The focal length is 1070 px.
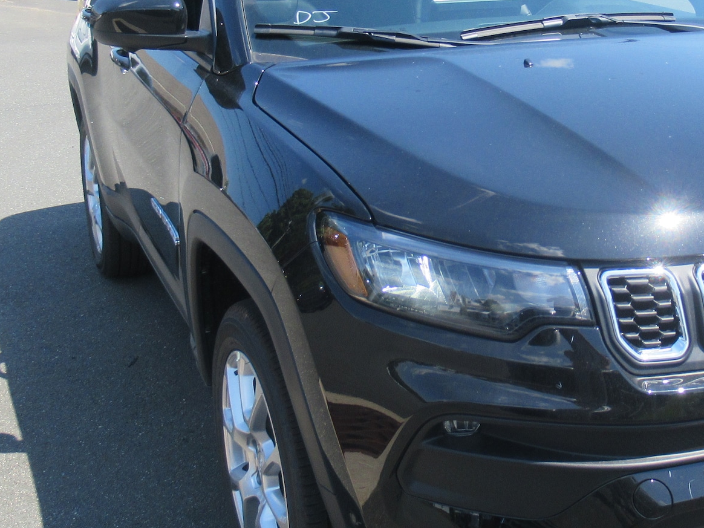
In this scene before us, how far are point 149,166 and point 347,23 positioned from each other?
0.92m

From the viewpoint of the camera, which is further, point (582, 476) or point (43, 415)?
point (43, 415)

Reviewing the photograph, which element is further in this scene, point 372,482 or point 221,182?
point 221,182

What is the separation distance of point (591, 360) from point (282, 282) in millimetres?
709

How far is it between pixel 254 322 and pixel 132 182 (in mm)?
1592

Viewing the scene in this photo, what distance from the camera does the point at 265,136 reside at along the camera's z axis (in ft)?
8.19

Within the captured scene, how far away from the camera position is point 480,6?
10.3 feet

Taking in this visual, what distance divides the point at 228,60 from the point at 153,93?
0.70 m

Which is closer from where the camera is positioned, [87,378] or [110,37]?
[110,37]

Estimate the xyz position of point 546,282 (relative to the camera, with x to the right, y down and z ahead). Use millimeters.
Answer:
(345, 33, 1888)

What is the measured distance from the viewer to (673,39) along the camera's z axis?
9.65 ft

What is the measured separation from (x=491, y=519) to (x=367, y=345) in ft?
1.27

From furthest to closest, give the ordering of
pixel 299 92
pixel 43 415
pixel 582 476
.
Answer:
pixel 43 415 > pixel 299 92 > pixel 582 476

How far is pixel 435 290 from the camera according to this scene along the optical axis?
1954 millimetres

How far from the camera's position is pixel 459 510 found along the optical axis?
194 centimetres

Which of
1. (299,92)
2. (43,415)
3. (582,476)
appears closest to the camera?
(582,476)

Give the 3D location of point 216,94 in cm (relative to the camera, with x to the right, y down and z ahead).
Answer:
(-35, -45, 287)

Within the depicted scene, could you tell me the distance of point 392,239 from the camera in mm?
2017

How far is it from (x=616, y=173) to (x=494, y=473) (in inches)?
24.5

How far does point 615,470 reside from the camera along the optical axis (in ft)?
6.03

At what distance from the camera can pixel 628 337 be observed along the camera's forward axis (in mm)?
1854

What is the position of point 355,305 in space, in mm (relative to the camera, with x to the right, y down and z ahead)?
(10, 76, 2037)

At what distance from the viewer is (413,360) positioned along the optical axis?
194 centimetres
